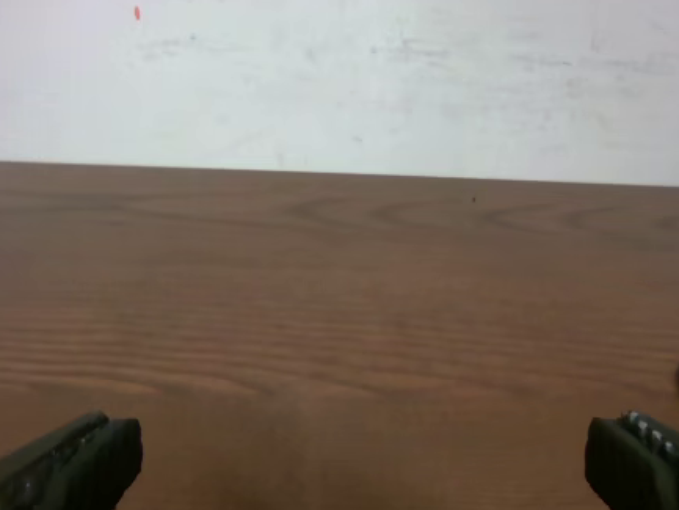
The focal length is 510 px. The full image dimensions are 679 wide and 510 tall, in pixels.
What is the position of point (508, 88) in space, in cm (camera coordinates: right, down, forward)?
(18.9, -18.5, 56.0)

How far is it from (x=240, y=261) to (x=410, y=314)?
0.156m

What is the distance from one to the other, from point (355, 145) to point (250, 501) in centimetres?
42.5

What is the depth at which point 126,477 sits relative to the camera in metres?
0.092

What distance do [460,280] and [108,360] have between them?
0.890ft

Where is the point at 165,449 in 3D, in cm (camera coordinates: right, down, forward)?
(-9.5, 10.7, 28.2)

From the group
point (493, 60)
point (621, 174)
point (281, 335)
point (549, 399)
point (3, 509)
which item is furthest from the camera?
point (621, 174)

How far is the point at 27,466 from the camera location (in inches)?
2.83

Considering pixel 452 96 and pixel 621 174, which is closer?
pixel 452 96

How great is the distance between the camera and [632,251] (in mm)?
472

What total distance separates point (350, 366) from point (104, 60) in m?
0.430

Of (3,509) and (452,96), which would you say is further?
(452,96)

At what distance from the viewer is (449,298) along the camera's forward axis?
1.325 feet

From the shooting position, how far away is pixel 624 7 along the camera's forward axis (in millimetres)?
517

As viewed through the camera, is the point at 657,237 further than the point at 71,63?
No

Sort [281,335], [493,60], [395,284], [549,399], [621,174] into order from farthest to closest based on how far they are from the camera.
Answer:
[621,174] → [493,60] → [395,284] → [281,335] → [549,399]

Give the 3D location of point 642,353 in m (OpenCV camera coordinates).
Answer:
(0.217, 0.071, 0.351)

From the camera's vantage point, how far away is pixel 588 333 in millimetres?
370

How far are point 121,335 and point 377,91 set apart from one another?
36.5 cm

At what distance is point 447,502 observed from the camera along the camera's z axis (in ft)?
0.840

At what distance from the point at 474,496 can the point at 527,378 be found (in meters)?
0.100

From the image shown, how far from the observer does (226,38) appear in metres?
0.535

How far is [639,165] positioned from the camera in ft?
1.986
